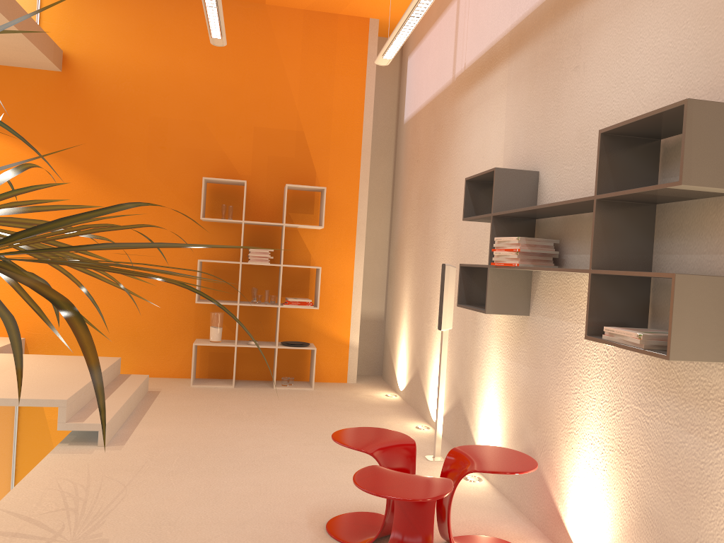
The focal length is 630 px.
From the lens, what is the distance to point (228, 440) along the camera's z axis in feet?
14.2

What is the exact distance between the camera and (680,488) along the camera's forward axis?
2.17 metres

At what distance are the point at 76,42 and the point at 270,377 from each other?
12.5 feet

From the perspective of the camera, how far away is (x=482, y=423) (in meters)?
4.00

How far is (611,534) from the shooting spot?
2556 millimetres

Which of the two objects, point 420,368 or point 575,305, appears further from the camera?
point 420,368

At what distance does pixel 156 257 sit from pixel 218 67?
6.61 ft

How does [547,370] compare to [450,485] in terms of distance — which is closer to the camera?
[450,485]

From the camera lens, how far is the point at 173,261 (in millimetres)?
6307

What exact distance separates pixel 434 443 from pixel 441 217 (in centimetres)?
186

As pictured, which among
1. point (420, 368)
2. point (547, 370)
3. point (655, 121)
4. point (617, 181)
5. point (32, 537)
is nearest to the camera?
point (655, 121)

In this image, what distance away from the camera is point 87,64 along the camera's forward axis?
6.12 meters

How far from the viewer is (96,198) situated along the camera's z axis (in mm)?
6162

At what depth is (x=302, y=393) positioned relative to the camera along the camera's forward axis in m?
6.00

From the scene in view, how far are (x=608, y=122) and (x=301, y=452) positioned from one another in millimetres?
2777

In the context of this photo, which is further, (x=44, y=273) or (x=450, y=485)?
(x=44, y=273)

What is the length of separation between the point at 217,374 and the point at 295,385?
0.83 metres

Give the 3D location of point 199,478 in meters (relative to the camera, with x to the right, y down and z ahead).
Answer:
(-0.93, 1.18, 3.59)

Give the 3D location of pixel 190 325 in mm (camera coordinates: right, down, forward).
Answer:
(-1736, 548, 6349)

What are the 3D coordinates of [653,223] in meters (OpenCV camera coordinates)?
(1.11, -0.18, 2.39)

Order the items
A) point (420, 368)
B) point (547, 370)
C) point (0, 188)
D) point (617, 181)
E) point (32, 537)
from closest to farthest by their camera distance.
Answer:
point (617, 181) → point (32, 537) → point (547, 370) → point (420, 368) → point (0, 188)

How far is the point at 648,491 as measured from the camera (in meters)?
2.34

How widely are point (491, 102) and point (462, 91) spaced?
2.28ft
